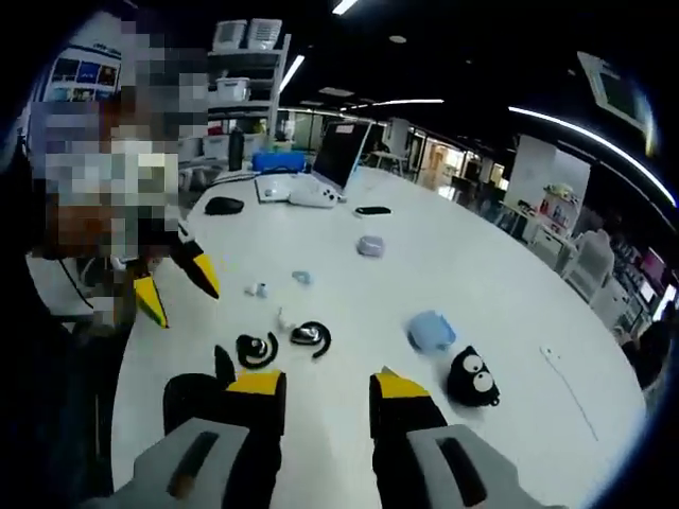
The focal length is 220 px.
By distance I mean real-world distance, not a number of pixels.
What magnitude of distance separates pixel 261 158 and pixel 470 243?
3.288ft

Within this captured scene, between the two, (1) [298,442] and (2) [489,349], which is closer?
(1) [298,442]

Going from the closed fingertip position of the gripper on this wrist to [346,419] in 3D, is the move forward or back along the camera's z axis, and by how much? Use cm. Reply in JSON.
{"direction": "forward", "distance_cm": 3.4}

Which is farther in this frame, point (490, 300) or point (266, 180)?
point (266, 180)

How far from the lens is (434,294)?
0.33 metres

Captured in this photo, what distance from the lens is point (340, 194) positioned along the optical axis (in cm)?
64.9

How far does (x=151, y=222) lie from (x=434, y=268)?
1.478 feet

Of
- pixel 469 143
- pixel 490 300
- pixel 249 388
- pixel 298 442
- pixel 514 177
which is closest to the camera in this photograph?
pixel 249 388

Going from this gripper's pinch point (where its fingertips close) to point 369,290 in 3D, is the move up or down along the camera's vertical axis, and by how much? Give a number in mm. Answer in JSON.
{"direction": "up", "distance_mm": 24}

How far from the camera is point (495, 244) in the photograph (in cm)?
61.1

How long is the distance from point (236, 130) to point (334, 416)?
120.6 centimetres

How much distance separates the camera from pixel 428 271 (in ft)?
1.27

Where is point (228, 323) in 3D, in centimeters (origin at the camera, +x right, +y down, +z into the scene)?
(-11.6, 6.3, 23.0)

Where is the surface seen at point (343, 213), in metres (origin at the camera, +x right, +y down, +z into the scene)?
(0.031, -0.143, 0.573)

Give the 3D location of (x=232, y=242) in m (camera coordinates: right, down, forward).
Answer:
(-0.180, -0.048, 0.381)

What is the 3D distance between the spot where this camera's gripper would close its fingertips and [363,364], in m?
0.10

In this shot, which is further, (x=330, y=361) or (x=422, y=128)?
(x=422, y=128)

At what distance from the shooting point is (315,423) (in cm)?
15.5

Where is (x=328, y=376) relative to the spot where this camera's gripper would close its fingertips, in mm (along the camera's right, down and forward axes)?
(-14, 49, 70)

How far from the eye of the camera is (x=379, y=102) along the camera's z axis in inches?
182.74

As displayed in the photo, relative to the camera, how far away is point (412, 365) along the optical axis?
21.7cm

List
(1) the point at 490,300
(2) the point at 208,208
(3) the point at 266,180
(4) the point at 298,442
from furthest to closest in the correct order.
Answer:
1. (3) the point at 266,180
2. (2) the point at 208,208
3. (1) the point at 490,300
4. (4) the point at 298,442

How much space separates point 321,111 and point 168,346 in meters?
7.10

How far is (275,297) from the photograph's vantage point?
27.9 centimetres

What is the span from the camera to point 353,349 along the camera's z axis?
229 millimetres

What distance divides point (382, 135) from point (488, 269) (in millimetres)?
6295

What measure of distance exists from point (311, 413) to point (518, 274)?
61.4 centimetres
